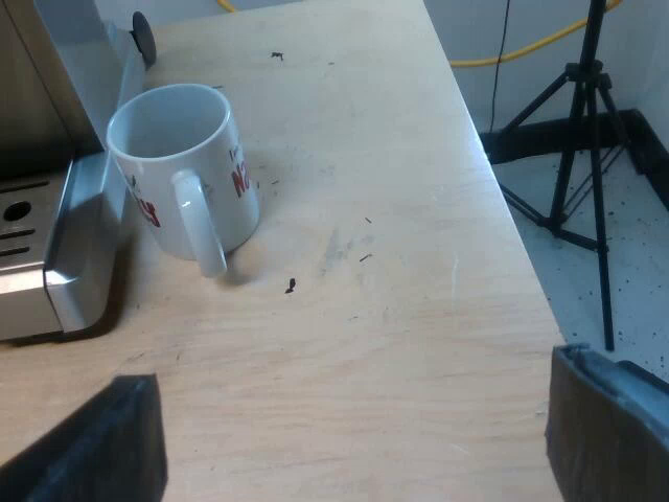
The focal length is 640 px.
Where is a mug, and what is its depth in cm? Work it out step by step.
Location: (179, 168)
Opposite edges: (150, 90), (230, 251)
Span in pixels = sqrt((230 - 150)**2 + (251 - 90)**2) = 180 px
True span ~ 12.3 cm
Depth = focal length * true span / span in pixels = 640 * 12.3 / 180 = 43.7 cm
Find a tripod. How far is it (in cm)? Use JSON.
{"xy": [598, 186], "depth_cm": 119.9}
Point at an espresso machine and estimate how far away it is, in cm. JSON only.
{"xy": [56, 261], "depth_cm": 39.8}
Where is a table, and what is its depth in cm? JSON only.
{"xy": [397, 314], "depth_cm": 41.4}
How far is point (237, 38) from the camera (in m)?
0.663
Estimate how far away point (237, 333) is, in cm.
41.7
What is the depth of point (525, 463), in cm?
34.2
